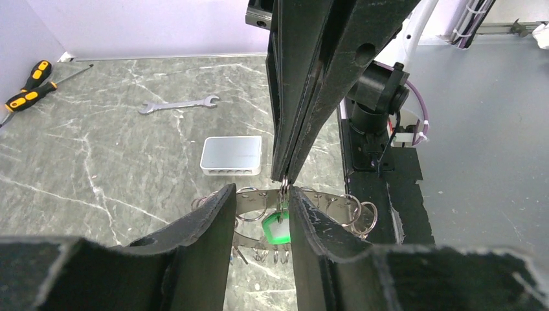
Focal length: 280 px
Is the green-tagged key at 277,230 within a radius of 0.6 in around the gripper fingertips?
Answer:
no
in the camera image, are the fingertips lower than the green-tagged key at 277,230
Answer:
no
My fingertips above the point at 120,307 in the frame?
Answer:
yes
